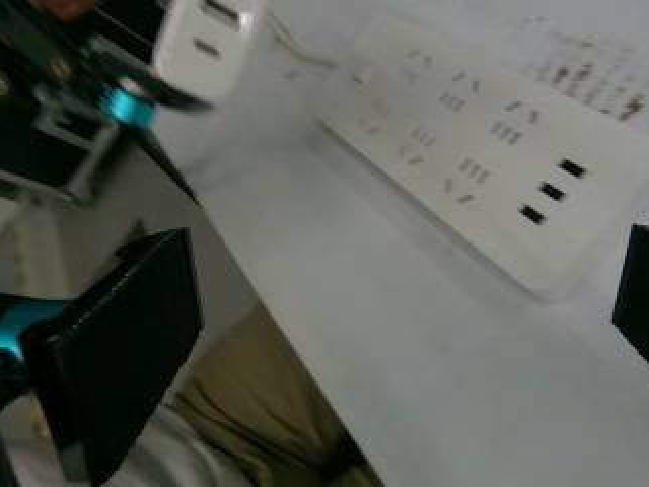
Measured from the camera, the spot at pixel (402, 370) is 251 mm away.
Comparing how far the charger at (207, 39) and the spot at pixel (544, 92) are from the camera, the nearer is the charger at (207, 39).
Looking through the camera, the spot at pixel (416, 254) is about 267 mm away.
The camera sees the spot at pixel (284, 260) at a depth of 334 mm.
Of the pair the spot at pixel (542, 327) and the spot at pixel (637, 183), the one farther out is the spot at pixel (542, 327).
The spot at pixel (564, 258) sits 188 mm from the camera.
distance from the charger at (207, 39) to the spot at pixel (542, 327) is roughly 193 mm
